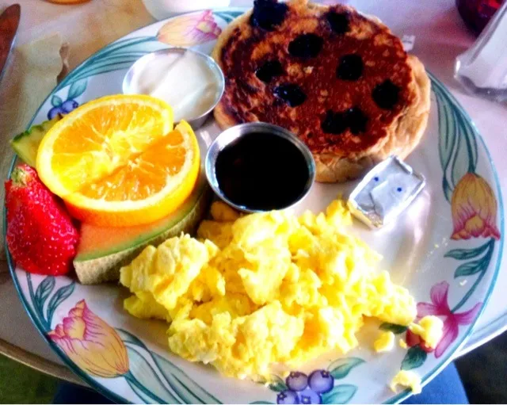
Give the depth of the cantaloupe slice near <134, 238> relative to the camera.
392 mm
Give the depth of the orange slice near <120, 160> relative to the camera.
406 mm
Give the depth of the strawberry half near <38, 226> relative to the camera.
376 mm
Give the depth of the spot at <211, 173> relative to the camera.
417 mm
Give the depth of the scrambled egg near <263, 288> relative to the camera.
372 mm
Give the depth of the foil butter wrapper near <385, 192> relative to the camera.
424 mm
